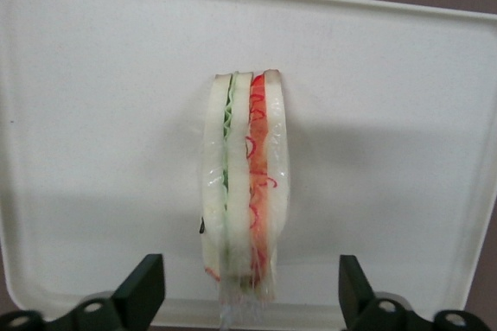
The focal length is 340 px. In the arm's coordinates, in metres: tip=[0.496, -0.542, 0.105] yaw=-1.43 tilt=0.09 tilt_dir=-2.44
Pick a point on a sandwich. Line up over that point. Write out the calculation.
Sandwich: at (244, 178)
Where the gripper would land: (254, 253)
Gap right in the image ~ -0.005 m
Gap up in the image ~ 0.034 m
Image right, in the arm's axes = (cos(yaw), sin(yaw)) = (cos(-1.43), sin(-1.43)) = (0.140, -0.990)
Image up, in the arm's axes = (-sin(yaw), cos(yaw)) = (0.990, 0.140)
Move = gap right * image right + gap up * image up = -0.005 * (0.140, -0.990) + 0.034 * (0.990, 0.140) = (0.033, 0.010) m
Goal = tip + move = (0.496, -0.542) + (0.033, 0.010) = (0.529, -0.532) m
Length of the move = sqrt(0.033**2 + 0.010**2) = 0.034 m
Lined up to begin with (within 0.02 m)? 0.034 >= 0.02, so no
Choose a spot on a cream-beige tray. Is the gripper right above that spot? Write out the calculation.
Cream-beige tray: at (96, 99)
Where the gripper would land: (254, 253)
Gap right in the image ~ -0.112 m
Gap up in the image ~ 0.072 m
Image right, in the arm's axes = (cos(yaw), sin(yaw)) = (cos(-1.43), sin(-1.43)) = (0.140, -0.990)
Image up, in the arm's axes = (-sin(yaw), cos(yaw)) = (0.990, 0.140)
Move = gap right * image right + gap up * image up = -0.112 * (0.140, -0.990) + 0.072 * (0.990, 0.140) = (0.056, 0.121) m
Goal = tip + move = (0.496, -0.542) + (0.056, 0.121) = (0.552, -0.421) m
Length of the move = sqrt(0.056**2 + 0.121**2) = 0.133 m
Lined up (within 0.02 m)? 0.133 >= 0.02, so no
